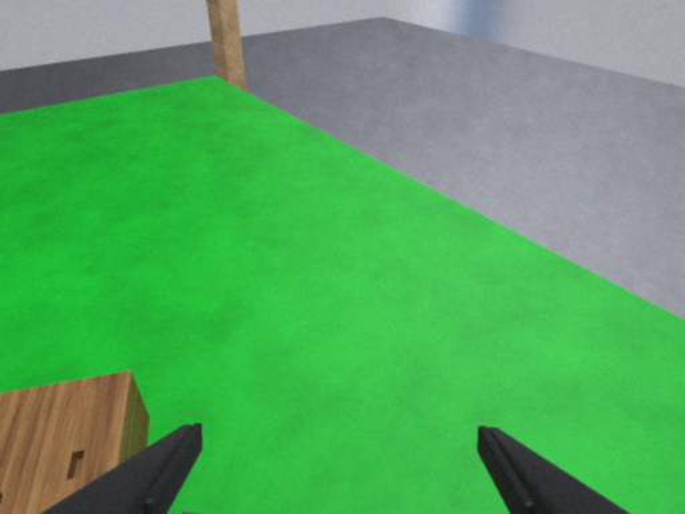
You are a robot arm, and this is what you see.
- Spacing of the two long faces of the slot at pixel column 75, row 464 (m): 0.006
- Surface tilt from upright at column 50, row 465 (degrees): 90
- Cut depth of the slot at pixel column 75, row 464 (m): 0.008
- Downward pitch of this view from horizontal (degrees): 37
